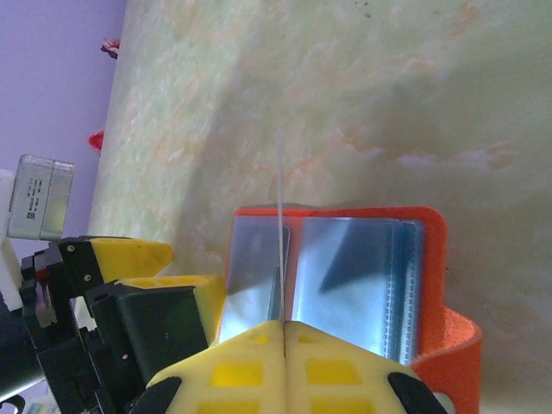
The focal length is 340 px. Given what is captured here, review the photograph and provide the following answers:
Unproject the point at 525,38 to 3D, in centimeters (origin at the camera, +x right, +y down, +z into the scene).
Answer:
(8.3, -5.7, 11.2)

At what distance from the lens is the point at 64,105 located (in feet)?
1.904

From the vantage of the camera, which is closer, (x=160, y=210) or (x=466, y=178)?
(x=466, y=178)

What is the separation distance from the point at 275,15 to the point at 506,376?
229 mm

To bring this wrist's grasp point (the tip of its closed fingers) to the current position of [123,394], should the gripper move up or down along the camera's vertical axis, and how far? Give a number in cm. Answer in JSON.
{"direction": "down", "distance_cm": 5.3}

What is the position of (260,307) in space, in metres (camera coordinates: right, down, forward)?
(-0.010, 0.056, 0.187)

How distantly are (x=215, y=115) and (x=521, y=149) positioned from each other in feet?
0.695

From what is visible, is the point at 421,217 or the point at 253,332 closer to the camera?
the point at 253,332

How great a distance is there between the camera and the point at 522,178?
0.107 m

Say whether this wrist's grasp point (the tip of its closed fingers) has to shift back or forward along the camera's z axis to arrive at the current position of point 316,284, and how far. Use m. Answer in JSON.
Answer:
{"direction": "forward", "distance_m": 0.062}

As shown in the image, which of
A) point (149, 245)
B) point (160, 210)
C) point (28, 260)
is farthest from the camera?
point (160, 210)

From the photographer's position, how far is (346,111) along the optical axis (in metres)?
0.167

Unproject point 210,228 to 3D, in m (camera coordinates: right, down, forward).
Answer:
(-0.050, 0.015, 0.248)

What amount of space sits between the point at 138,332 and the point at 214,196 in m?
0.118

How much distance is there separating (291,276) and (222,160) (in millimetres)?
115

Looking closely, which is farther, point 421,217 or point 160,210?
point 160,210

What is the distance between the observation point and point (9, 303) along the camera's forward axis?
169mm

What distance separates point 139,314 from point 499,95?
0.171 meters

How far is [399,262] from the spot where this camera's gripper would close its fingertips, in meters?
0.058

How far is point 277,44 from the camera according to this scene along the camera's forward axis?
0.218m

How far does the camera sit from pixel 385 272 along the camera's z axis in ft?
0.426

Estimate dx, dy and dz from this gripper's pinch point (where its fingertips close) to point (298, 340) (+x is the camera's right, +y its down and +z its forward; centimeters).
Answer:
(0.3, -0.5, -1.4)

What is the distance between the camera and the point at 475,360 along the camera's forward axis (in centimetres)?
10.4

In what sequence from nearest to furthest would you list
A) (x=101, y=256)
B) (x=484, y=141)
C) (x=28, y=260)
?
(x=484, y=141) → (x=28, y=260) → (x=101, y=256)

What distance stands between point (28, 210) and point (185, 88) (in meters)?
0.194

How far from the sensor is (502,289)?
0.107 meters

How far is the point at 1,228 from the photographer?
0.529 feet
